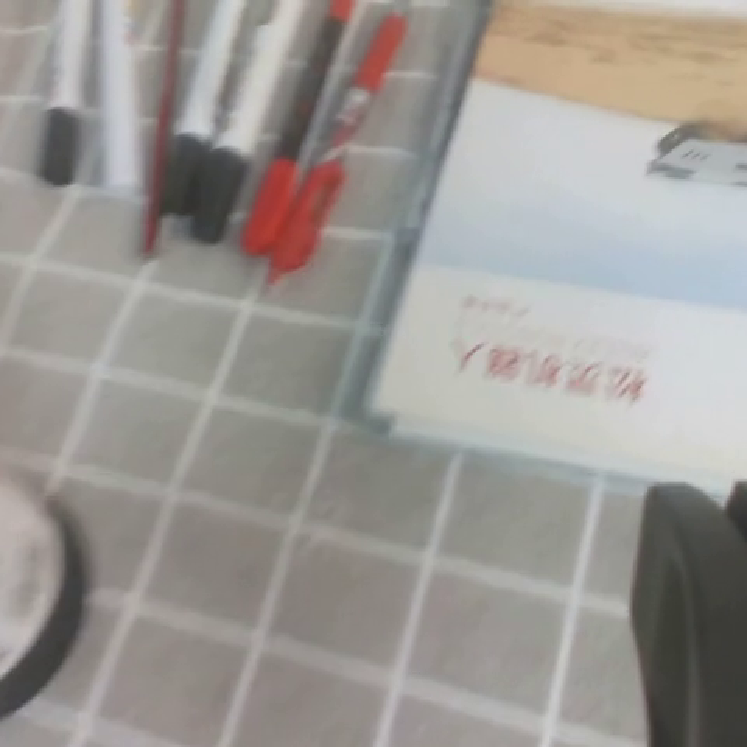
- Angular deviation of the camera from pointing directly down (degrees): 26
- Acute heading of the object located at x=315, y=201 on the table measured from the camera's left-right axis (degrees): 70
